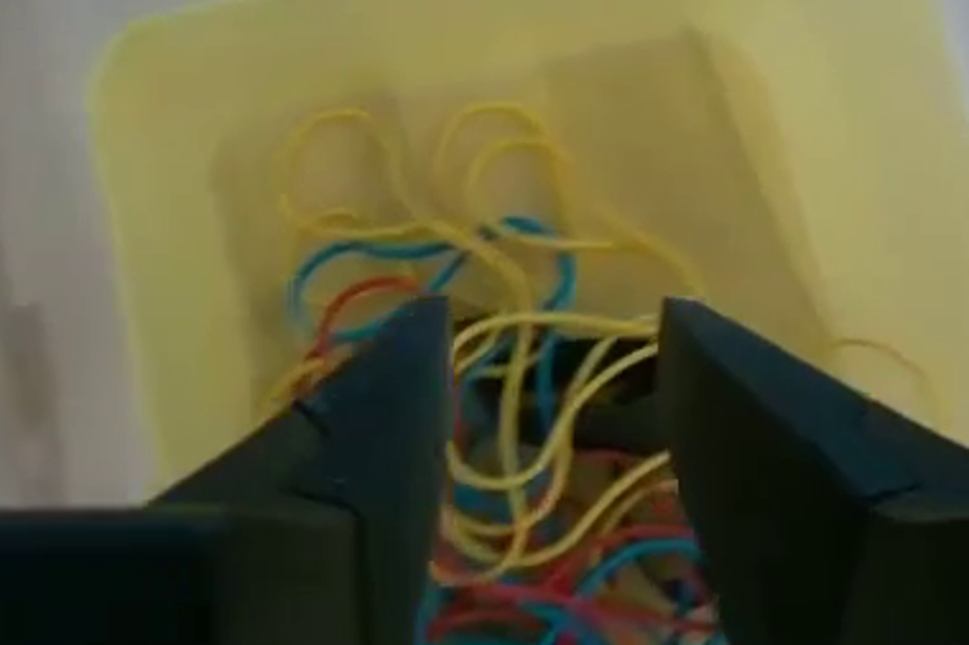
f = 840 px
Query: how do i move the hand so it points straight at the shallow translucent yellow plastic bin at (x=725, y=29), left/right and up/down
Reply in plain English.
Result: Adjust 60 mm right and 16 mm up.
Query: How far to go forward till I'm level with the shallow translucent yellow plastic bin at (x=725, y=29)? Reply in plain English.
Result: About 160 mm, forward only.
